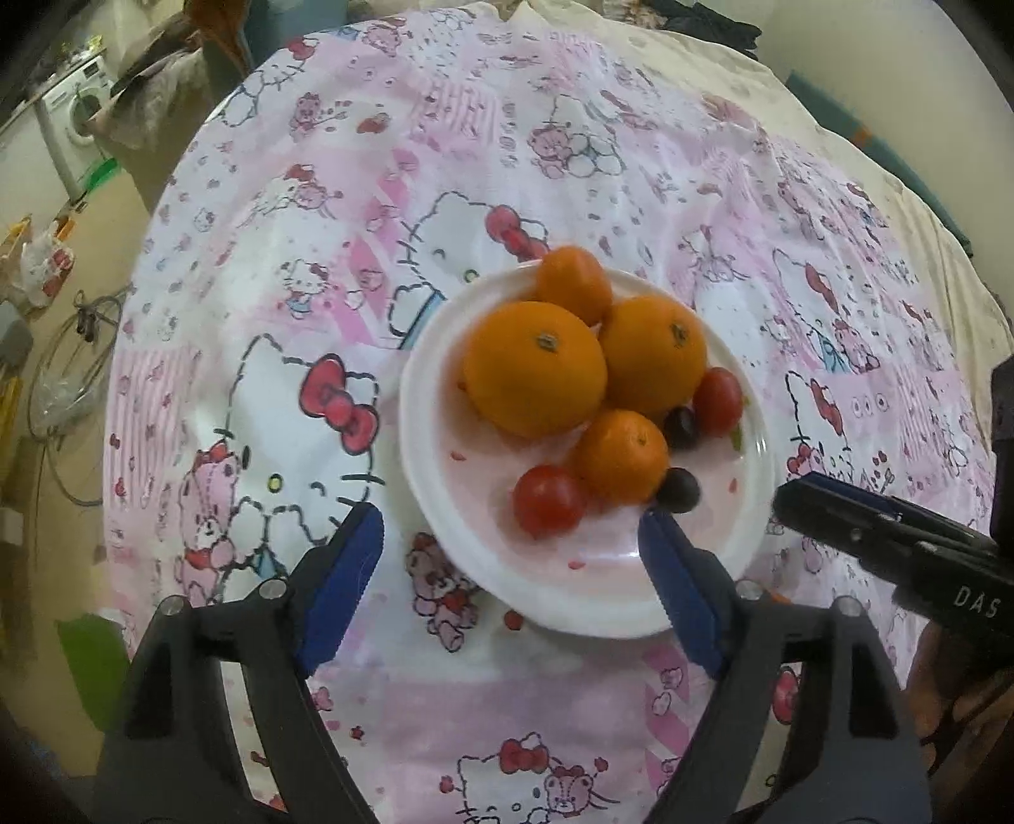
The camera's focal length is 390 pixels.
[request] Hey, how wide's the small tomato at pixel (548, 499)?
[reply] 0.03 m
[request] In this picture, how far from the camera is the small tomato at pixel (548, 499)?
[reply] 0.16 m
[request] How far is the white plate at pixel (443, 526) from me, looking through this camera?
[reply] 0.14 m
